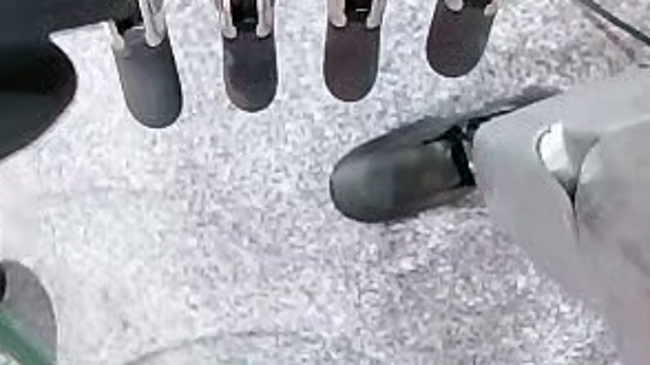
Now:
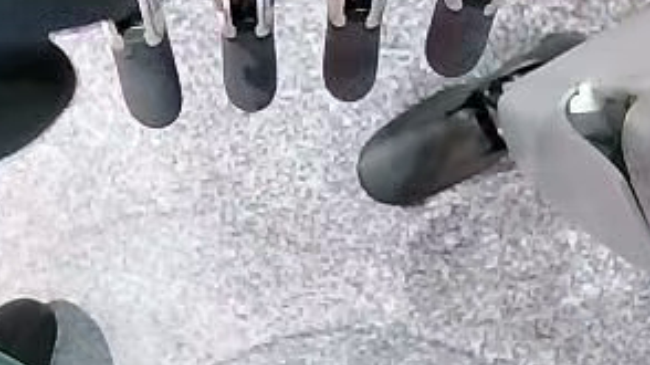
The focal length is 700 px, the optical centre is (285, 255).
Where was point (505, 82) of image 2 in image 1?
[482, 122]
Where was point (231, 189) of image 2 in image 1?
[203, 179]
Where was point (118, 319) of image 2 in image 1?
[68, 290]
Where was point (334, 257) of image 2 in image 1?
[293, 263]
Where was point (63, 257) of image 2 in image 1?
[24, 218]
